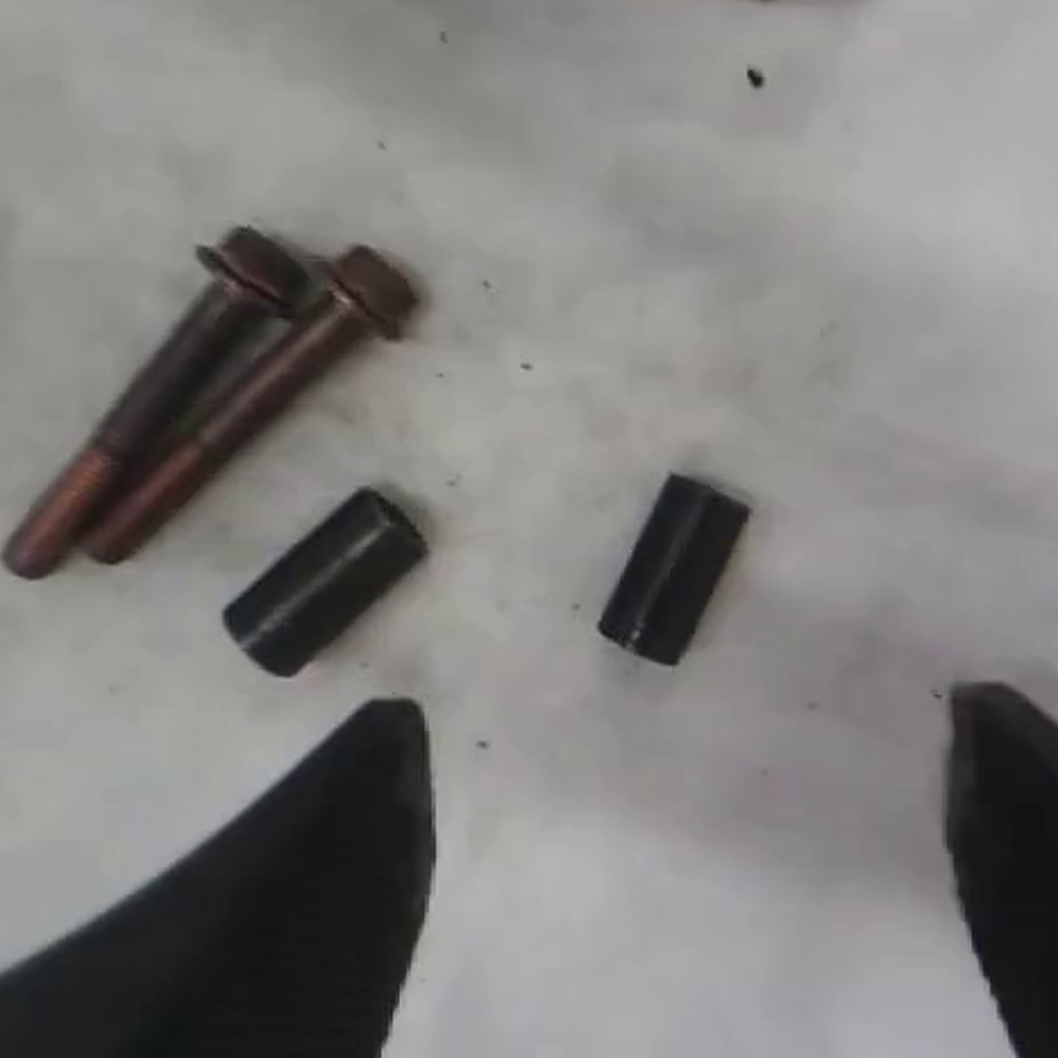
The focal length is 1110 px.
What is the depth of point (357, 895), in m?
0.095
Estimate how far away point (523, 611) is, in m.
0.221
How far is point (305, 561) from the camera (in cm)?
20.2
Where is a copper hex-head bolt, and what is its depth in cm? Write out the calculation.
Location: (368, 298)
Edge pixels: (132, 555), (393, 268)
Size in the image = sqrt((393 - 132)^2 + (555 - 268)^2) = 388 px
Real size ≈ 7.3 cm
Depth = focal length * real size / size in the image = 1110 * 7.3 / 388 = 20.9 cm
